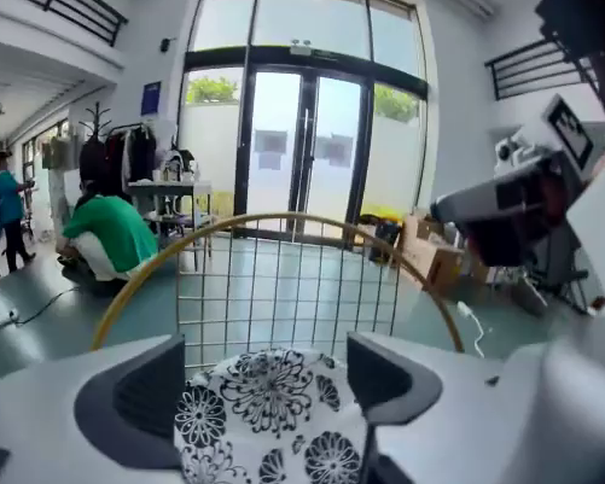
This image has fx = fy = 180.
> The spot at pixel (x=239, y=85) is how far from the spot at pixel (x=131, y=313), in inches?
Close to 112.5 in.
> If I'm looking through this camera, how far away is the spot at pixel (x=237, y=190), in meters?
Estimated at 2.263 m.
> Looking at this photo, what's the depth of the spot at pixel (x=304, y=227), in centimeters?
Around 251.9 cm.
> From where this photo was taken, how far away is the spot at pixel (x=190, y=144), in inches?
Maybe 81.5 in.
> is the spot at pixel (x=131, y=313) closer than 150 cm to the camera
yep
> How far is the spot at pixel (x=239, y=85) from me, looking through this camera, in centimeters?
Its depth is about 193.3 cm.
